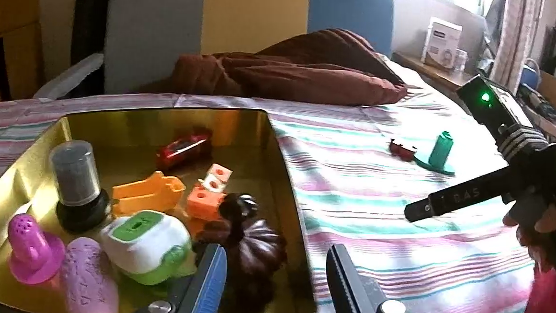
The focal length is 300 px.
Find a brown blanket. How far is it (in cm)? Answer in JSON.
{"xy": [331, 66], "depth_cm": 58.8}
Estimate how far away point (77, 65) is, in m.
0.769
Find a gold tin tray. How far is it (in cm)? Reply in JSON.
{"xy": [126, 139], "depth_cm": 34.8}
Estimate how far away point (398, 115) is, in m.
0.582
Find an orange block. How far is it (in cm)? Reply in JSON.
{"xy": [203, 202], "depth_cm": 24.9}
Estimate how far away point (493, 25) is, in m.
1.231
